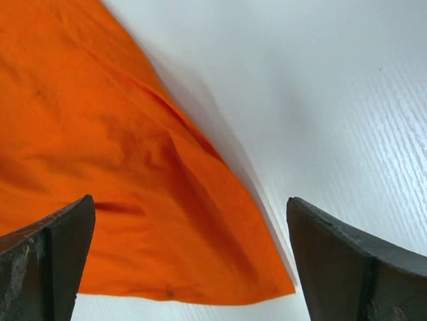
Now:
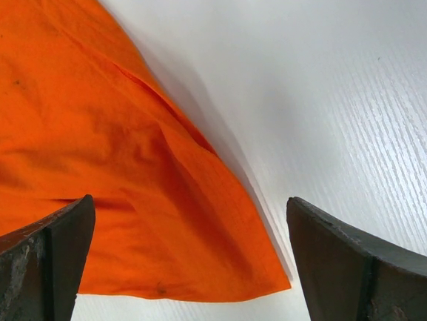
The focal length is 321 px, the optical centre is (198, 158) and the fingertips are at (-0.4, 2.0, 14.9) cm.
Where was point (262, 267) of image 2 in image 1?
[267, 271]
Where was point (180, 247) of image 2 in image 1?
[188, 250]
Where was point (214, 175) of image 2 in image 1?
[221, 181]
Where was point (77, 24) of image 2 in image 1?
[94, 39]
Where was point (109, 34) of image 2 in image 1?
[123, 48]
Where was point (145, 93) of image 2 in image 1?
[156, 103]
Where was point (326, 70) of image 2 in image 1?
[329, 81]
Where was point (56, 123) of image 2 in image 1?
[73, 131]
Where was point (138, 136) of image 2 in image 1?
[149, 143]
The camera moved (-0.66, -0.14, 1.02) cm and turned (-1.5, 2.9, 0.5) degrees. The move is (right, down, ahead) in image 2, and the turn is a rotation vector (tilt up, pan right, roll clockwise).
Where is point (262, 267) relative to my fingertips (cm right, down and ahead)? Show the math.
Match in image 1: (267, 271)
Lens distortion: small
Without the rotation = (267, 271) rotated by (1.5, -2.9, -0.5) degrees = (251, 260)
Parallax in x = 251 - 262 = -11 px
Pixels from centre = 251 - 198 = 53 px
Depth = (focal length * move right - pixels from centre * move ahead) / parallax = (321 * (-0.66) - 53 * 1.02) / (-11) = (-211.86 - 54.06) / (-11) = -265.92 / (-11) = 24.2 cm
Right of the camera = (x - centre x) * depth / focal length = (262 - 198) * 24.2 / 321 = 4.8 cm
Down from the camera = (y - centre y) * depth / focal length = (267 - 158) * 24.2 / 321 = 8.2 cm
Offset = (right, down, depth) - fingertips = (4.8, 8.2, 24.2) - (-0.4, 2.0, 14.9) = (5.2, 6.2, 9.3) cm
Would the fingertips close on that exact spot? no
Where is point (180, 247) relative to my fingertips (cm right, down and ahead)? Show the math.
Match in image 1: (188, 250)
Lens distortion: small
Without the rotation = (188, 250) rotated by (1.5, -2.9, -0.5) degrees = (173, 241)
Parallax in x = 173 - 180 = -7 px, too small to triangulate
Estimated depth ~ 24.5 cm
Right of the camera = (x - centre x) * depth / focal length = (180 - 198) * 24.5 / 321 = -1.4 cm
Down from the camera = (y - centre y) * depth / focal length = (247 - 158) * 24.5 / 321 = 6.8 cm
Offset = (right, down, depth) - fingertips = (-1.4, 6.8, 24.5) - (-0.4, 2.0, 14.9) = (-1.0, 4.8, 9.6) cm
Would the fingertips close on that exact spot? no
